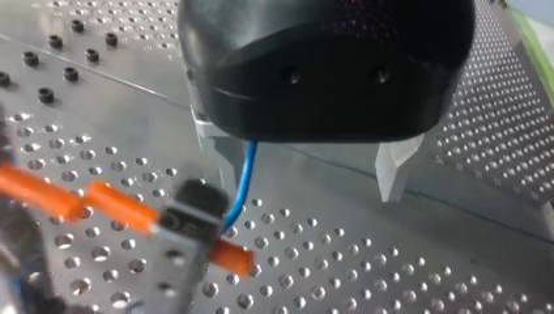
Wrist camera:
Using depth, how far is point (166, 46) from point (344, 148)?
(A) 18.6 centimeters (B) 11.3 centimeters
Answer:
A
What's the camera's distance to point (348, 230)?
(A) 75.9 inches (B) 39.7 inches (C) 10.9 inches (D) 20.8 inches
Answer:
C
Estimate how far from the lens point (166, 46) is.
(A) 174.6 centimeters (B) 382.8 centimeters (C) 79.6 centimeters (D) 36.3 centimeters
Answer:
D
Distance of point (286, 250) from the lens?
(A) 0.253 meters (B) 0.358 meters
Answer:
A
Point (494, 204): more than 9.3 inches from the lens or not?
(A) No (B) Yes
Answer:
B
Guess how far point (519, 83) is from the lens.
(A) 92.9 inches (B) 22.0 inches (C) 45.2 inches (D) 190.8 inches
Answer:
B
